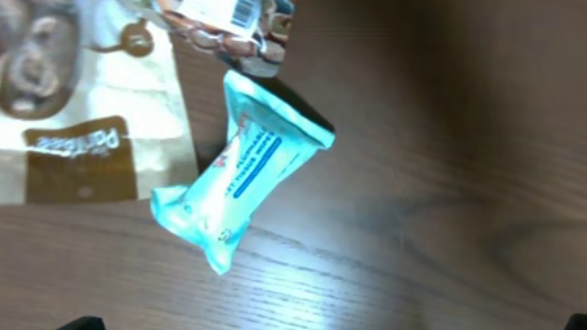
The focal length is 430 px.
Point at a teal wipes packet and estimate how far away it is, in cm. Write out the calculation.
Pixel: (204, 212)
Opposite edges: (192, 242), (284, 101)
Span in the image = √((284 − 192)² + (242 − 101)²) = 168 px
Physical span ≈ 11.6 cm
Depth = focal length × physical span ÷ span in the image = 430 × 11.6 ÷ 168 = 29.7 cm
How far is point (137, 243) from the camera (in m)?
0.34
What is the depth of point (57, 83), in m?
0.29
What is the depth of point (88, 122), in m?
0.30
